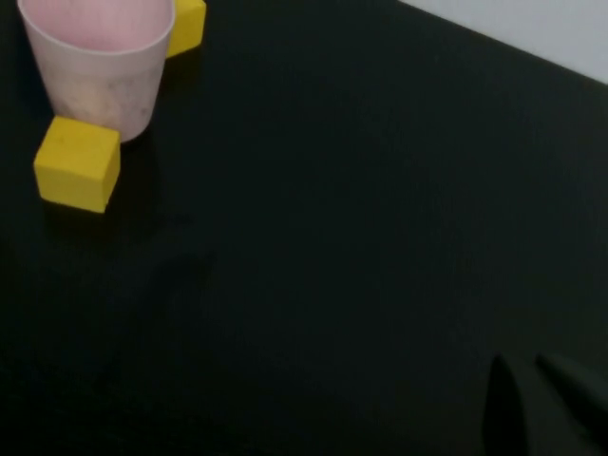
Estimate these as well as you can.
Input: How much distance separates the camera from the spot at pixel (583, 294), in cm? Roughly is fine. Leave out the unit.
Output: 44
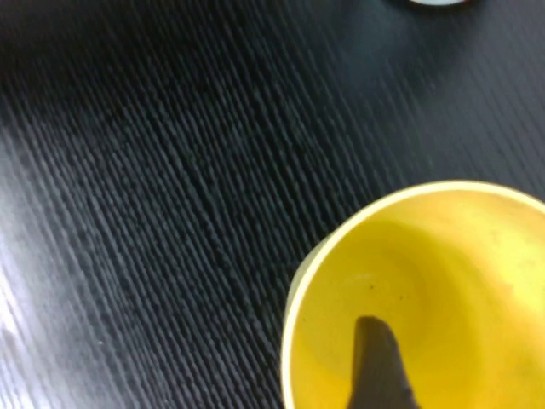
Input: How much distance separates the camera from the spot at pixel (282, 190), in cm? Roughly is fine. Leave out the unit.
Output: 21
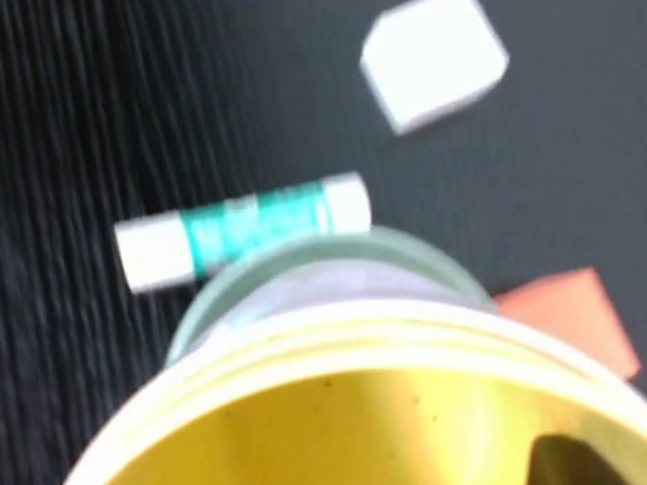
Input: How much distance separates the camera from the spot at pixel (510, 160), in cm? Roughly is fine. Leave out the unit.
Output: 31
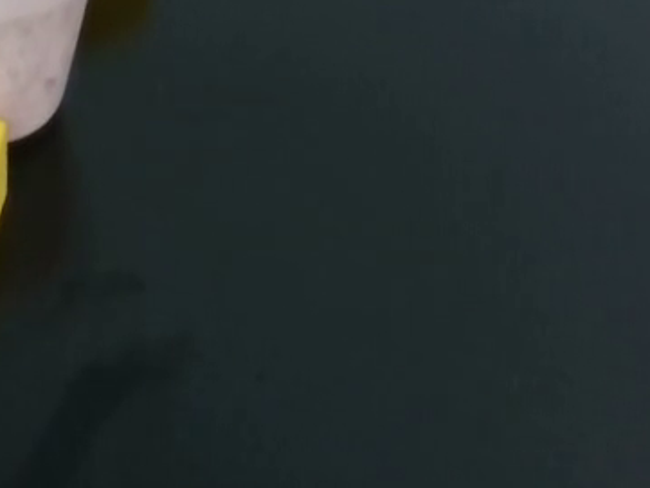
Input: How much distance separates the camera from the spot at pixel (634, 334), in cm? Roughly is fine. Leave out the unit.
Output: 43
